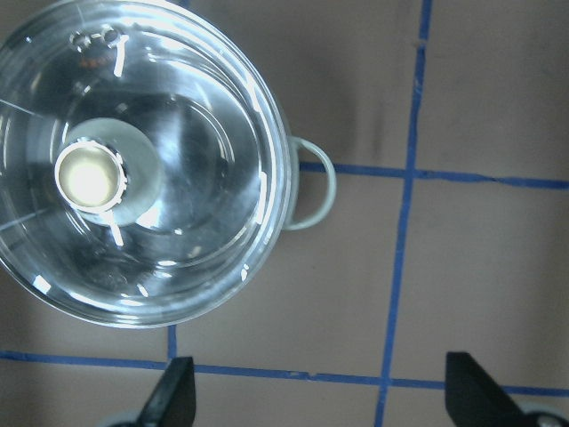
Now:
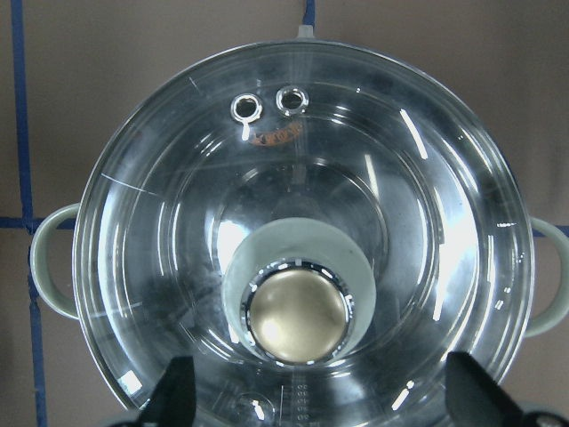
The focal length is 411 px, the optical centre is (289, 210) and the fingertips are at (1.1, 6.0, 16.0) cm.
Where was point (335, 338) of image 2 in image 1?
[110, 192]
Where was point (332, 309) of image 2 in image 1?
[109, 172]
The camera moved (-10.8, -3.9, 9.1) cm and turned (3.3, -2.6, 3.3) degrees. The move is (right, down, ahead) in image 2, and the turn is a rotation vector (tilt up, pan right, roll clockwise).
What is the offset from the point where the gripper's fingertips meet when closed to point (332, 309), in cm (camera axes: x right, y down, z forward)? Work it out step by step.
Match in image 1: (109, 172)
Lens distortion: small
With the camera's turn undone = (109, 172) rotated by (-3.3, 2.6, -3.3) degrees = (130, 206)
Shift in x = 130 - 332 = -202 px
Pixels from centre = 130 - 289 = -159 px
Depth = (focal length * move right - pixels from centre * move ahead) / shift = (411 * (-10.8) - (-159) * 9.1) / (-202) = (-4438.8 - (-1446.9)) / (-202) = -2991.9 / (-202) = 14.8 cm
Right of the camera = (x - centre x) * depth / focal length = (332 - 289) * 14.8 / 411 = 1.5 cm
Down from the camera = (y - centre y) * depth / focal length = (309 - 210) * 14.8 / 411 = 3.6 cm
Offset = (right, down, depth) - fingertips = (1.5, 3.6, 14.8) - (1.1, 6.0, 16.0) = (0.4, -2.4, -1.2) cm
Between the fingers? no
